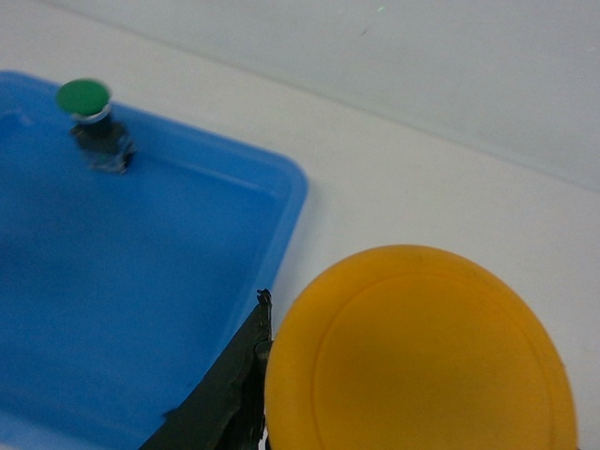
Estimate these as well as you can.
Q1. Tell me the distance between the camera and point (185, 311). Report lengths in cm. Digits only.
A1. 27.9

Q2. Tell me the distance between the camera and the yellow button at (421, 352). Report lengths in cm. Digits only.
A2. 6.5

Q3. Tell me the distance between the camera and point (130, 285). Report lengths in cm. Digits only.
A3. 28.5

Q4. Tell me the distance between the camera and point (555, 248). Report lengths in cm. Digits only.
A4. 36.5

